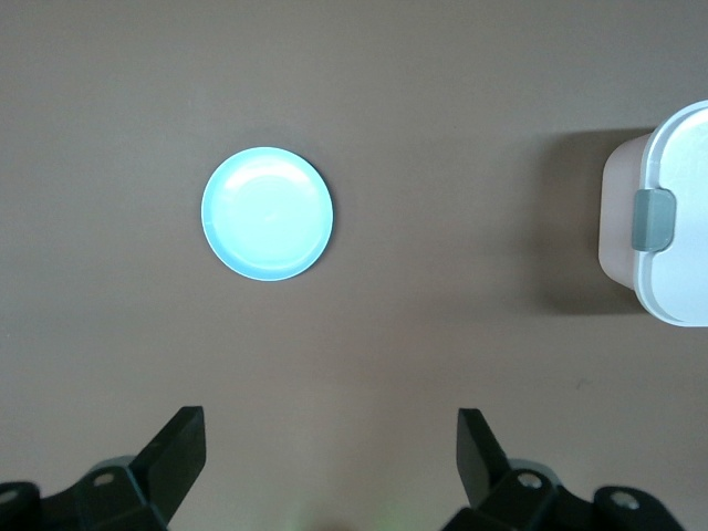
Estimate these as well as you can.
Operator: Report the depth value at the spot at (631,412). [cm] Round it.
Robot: 64
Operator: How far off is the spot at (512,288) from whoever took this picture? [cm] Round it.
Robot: 61
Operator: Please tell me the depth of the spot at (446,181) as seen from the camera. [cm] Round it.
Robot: 59
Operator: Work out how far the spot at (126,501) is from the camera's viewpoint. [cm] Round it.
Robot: 10
